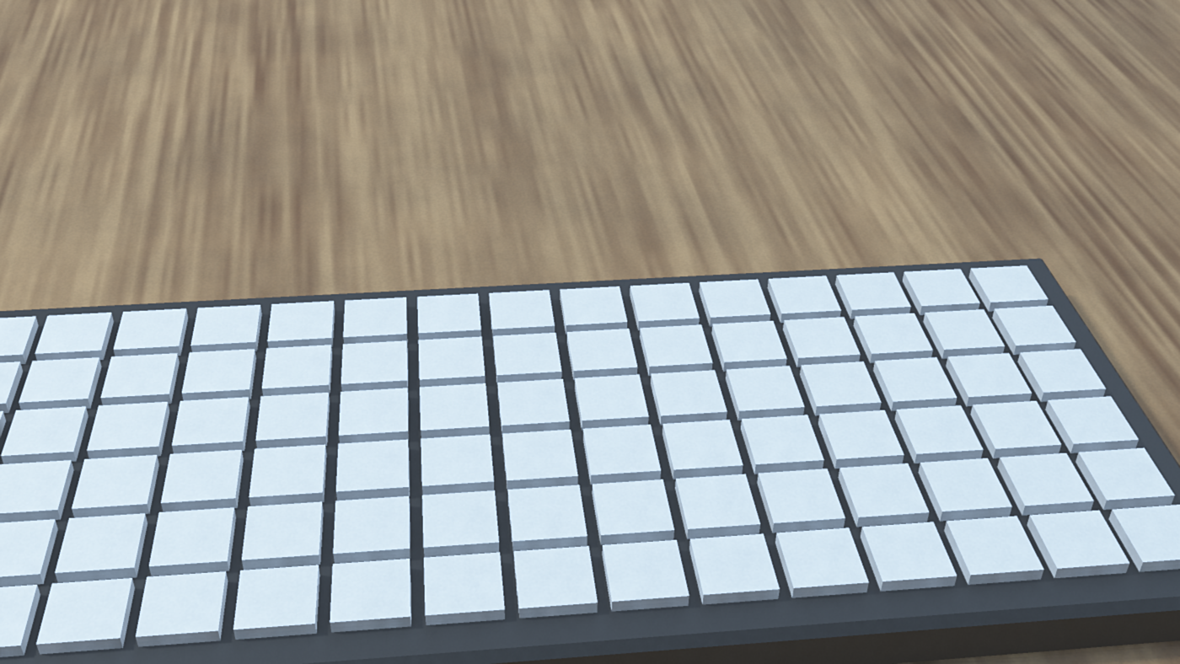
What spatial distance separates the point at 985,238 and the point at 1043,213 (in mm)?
27

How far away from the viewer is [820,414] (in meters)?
0.337

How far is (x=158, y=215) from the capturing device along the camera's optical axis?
42.9 cm

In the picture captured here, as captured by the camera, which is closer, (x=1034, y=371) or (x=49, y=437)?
(x=49, y=437)

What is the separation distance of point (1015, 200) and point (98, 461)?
28.9 centimetres

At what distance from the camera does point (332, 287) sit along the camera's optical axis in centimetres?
40.0

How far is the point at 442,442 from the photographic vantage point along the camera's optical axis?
32.2 centimetres

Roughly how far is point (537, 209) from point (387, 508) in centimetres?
15.5

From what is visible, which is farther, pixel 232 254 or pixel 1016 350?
pixel 232 254

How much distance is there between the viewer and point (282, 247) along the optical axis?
416 mm

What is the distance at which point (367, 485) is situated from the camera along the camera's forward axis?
31.0cm

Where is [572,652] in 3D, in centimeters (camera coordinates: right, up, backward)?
(-0.3, -6.4, -27.9)

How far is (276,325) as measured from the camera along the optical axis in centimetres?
35.7

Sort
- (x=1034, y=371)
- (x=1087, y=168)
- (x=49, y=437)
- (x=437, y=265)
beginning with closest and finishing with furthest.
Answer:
(x=49, y=437) < (x=1034, y=371) < (x=437, y=265) < (x=1087, y=168)

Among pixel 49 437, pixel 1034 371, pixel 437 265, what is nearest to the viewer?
pixel 49 437

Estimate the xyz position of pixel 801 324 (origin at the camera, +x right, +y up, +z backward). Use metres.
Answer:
(0.055, 0.002, -0.361)

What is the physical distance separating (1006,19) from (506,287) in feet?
0.933

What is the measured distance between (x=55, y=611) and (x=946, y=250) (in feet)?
0.888

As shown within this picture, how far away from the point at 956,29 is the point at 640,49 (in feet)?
0.419

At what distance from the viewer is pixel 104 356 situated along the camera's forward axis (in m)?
0.350

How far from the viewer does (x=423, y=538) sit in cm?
29.7

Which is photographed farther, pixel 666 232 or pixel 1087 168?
pixel 1087 168

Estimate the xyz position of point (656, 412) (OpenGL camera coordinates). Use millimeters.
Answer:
(16, -20, -337)
